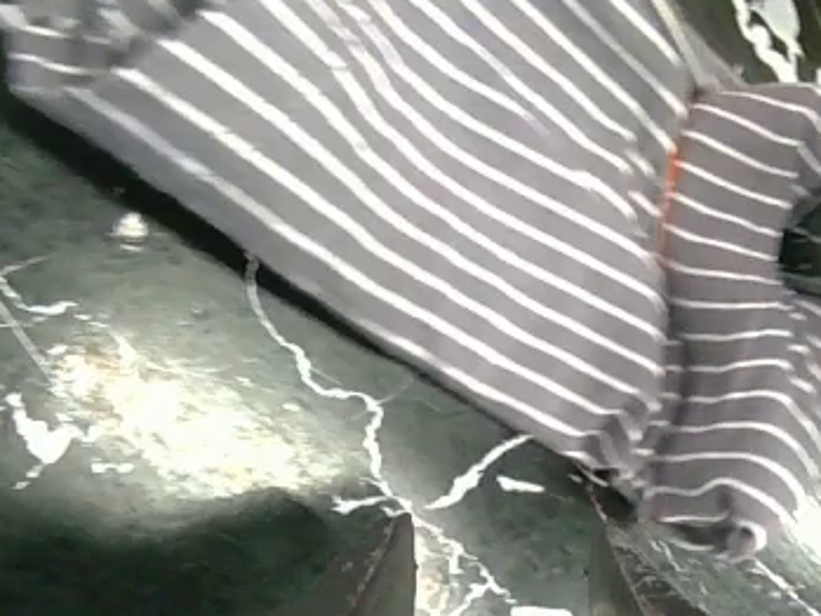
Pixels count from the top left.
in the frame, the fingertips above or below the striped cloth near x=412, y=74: Below.
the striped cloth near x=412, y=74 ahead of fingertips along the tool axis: 7.8 cm.
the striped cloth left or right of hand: Left.
